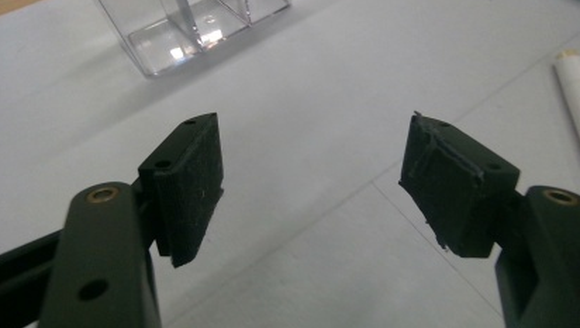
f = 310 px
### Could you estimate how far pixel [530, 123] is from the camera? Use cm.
It's 16.8 centimeters away.

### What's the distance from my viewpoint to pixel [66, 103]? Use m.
The depth is 0.195 meters.

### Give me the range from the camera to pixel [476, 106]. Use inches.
It's about 6.9 inches away.

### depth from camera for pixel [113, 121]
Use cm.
It's about 18.5 centimeters away.

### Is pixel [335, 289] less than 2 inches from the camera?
no

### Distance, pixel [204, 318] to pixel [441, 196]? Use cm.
I get 10.4 centimeters.

